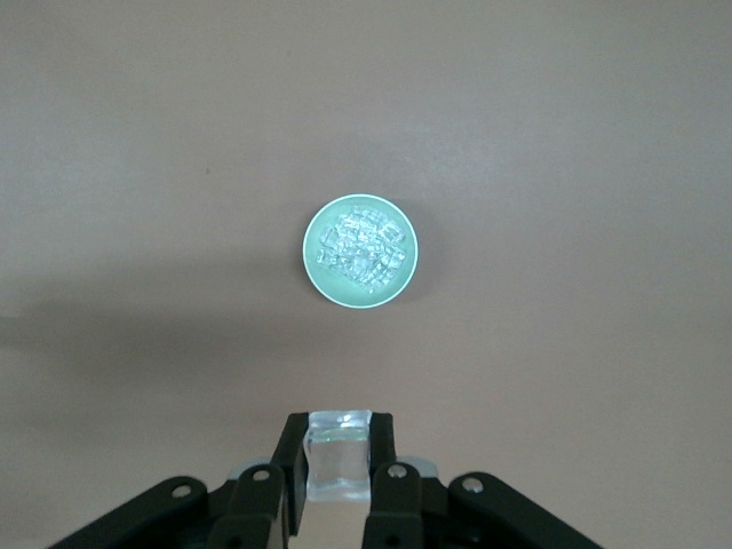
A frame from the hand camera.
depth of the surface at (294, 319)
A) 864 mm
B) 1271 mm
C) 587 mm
C
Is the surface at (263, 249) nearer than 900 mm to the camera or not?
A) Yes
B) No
A
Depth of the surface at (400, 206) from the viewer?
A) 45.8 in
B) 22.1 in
B
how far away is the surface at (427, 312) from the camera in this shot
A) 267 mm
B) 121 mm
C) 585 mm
C
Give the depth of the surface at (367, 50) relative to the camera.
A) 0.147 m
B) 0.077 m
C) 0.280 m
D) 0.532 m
D
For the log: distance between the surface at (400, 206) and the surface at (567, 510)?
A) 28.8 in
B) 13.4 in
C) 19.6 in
C
